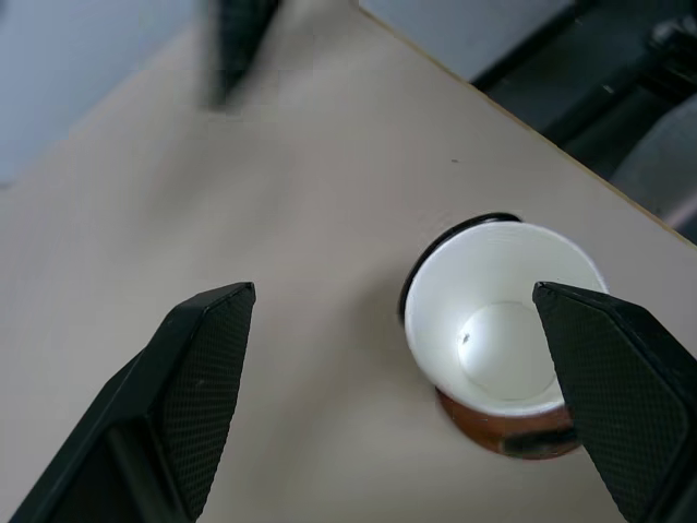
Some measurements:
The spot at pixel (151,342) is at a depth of 69 mm.
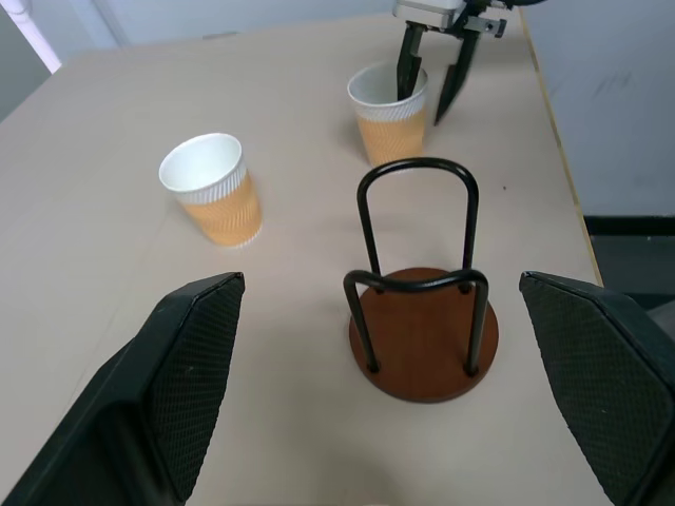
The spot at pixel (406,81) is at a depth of 352 mm.
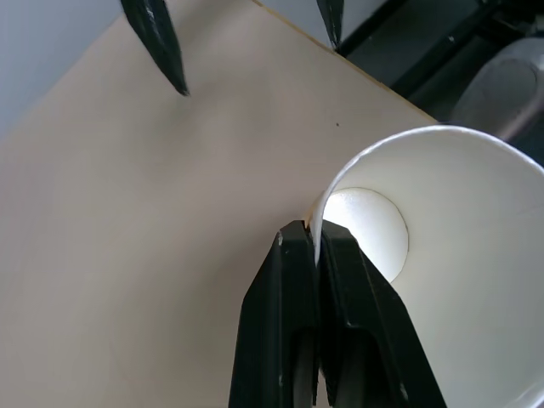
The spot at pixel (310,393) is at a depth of 65 mm.
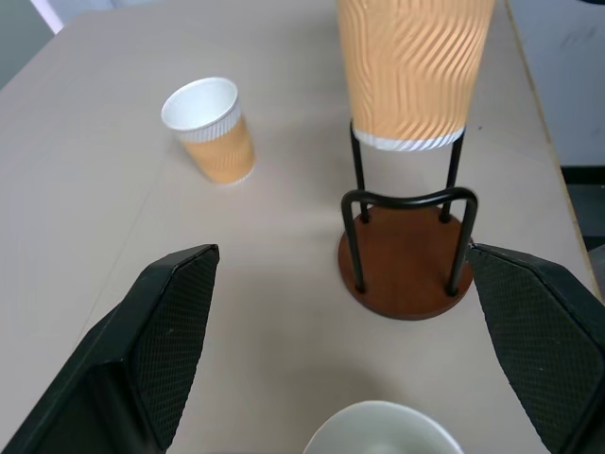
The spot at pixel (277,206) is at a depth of 354 mm.
